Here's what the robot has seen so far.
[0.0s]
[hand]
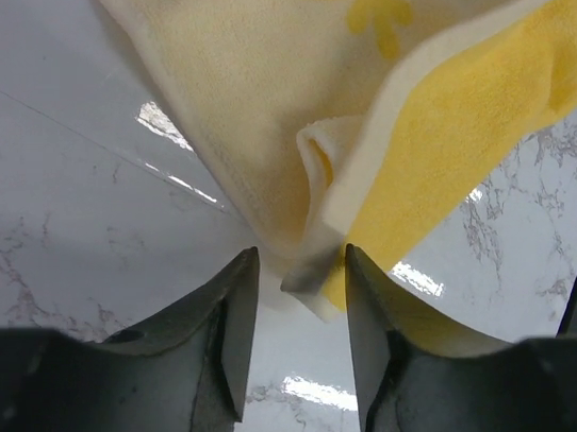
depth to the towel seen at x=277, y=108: 16.4 centimeters
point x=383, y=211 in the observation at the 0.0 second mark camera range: 16.5 centimeters
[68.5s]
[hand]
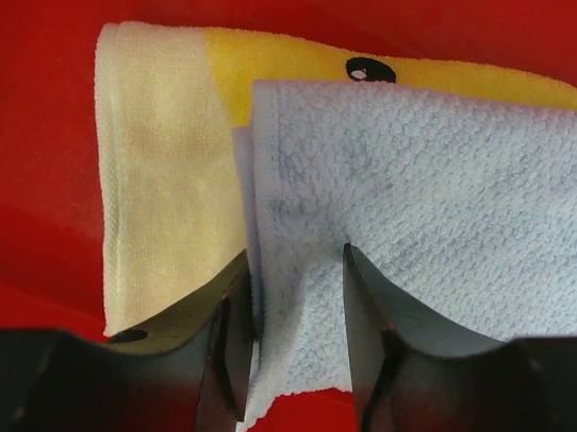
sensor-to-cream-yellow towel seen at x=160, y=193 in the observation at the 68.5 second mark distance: 14.5 centimeters
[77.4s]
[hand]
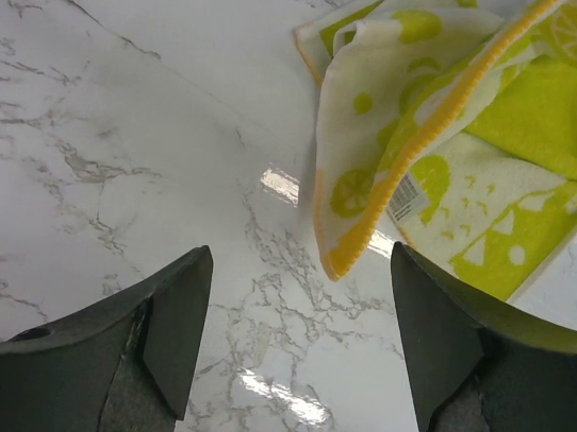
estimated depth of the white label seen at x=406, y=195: 27.4 centimeters
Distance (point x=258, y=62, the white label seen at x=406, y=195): 12.8 centimeters
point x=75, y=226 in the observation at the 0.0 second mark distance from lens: 13.3 centimeters
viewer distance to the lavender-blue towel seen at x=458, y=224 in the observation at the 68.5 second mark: 14.6 centimeters
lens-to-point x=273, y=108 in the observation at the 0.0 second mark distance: 16.3 centimeters
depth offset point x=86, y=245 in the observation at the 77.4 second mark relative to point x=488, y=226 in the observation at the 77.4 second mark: -7.1 centimeters
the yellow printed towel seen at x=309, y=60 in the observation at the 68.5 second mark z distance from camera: 13.6 centimeters
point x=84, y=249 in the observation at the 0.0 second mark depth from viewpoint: 13.5 centimeters
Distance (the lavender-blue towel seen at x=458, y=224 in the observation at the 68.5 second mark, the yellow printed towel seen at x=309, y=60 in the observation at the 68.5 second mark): 7.7 centimeters
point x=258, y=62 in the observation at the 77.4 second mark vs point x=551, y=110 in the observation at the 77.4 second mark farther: Point x=551, y=110 in the observation at the 77.4 second mark
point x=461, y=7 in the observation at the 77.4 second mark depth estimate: 25.1 centimeters
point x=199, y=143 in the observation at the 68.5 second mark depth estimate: 14.0 centimeters
